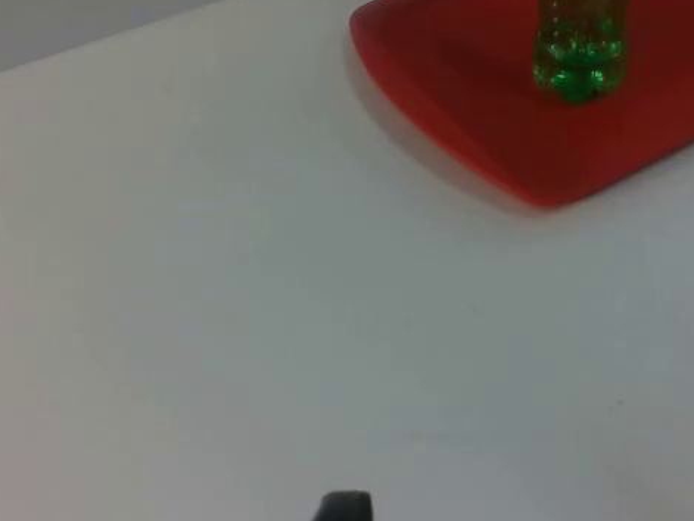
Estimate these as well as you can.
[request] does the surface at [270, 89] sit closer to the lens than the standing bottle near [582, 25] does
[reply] no
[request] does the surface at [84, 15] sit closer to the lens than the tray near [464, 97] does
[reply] no
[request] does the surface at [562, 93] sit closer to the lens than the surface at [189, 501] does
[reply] no
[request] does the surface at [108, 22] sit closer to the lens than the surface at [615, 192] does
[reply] no
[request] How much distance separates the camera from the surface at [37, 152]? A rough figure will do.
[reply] around 656 millimetres
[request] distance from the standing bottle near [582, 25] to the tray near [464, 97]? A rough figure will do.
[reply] around 93 millimetres
